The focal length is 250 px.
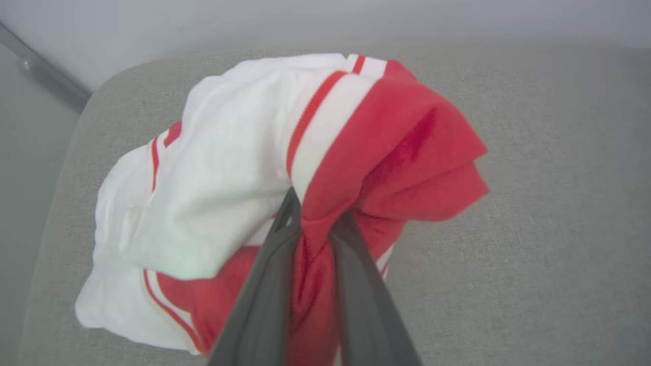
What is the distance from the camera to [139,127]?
0.26 m

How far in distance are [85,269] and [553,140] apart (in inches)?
18.78

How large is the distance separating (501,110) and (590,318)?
0.21 meters

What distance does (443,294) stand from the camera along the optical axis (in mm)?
197

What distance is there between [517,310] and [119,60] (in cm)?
71.8

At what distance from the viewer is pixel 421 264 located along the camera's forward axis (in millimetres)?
205

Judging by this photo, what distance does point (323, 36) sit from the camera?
0.46 m

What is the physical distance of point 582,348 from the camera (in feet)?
0.60

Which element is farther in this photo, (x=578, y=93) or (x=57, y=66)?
(x=57, y=66)

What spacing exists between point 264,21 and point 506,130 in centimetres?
41.2

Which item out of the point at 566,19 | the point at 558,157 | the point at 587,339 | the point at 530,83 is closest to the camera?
the point at 587,339

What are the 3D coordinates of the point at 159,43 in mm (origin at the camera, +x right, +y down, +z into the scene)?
(-310, -249, 459)

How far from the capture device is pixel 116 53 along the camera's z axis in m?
0.47

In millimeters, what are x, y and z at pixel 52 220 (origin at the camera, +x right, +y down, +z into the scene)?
(-262, 44, 227)

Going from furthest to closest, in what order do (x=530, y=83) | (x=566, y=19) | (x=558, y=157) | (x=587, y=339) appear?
(x=566, y=19) → (x=530, y=83) → (x=558, y=157) → (x=587, y=339)

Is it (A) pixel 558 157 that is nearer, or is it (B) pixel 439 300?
(B) pixel 439 300

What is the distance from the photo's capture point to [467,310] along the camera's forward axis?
0.19 m

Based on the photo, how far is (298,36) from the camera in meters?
0.46

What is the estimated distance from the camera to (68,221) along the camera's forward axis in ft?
0.74

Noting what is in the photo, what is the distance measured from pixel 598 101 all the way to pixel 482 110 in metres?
0.17

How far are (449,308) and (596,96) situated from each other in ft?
1.11

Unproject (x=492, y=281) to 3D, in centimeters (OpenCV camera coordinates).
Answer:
(14.0, 8.8, 20.1)

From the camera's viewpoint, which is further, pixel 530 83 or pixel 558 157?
pixel 530 83
